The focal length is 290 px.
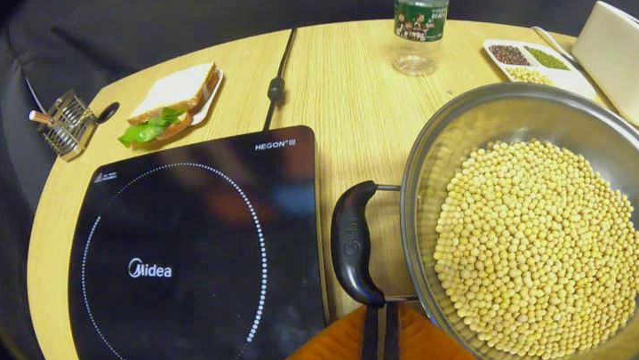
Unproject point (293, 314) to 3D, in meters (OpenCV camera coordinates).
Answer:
(-0.018, 0.086, 0.144)

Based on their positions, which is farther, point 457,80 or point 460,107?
point 457,80

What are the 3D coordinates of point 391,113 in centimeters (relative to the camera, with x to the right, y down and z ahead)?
(7.6, -8.3, 29.2)

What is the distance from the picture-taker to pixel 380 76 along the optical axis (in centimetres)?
33.5

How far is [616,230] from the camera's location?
0.146 m

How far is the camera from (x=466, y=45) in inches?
14.35

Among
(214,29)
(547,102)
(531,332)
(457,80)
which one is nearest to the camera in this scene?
(531,332)

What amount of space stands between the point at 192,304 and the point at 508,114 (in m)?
0.298

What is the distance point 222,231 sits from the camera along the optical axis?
180mm

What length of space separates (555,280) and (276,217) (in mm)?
218

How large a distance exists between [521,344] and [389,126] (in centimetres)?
25.8

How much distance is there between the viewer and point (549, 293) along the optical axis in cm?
14.4

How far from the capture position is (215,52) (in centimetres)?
45.1

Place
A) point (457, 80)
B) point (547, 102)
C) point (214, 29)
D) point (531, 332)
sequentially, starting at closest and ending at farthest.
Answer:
point (531, 332), point (547, 102), point (457, 80), point (214, 29)

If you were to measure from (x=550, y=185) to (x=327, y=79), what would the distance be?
0.960 feet

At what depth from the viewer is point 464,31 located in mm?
396

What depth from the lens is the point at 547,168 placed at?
198 mm

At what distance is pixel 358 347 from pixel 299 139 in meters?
0.172

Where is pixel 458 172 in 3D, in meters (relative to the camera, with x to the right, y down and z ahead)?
(0.115, -0.008, 0.214)

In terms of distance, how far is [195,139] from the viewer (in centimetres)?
30.9

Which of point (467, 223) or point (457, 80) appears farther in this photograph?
point (457, 80)

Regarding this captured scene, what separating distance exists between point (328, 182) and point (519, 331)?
0.210 m
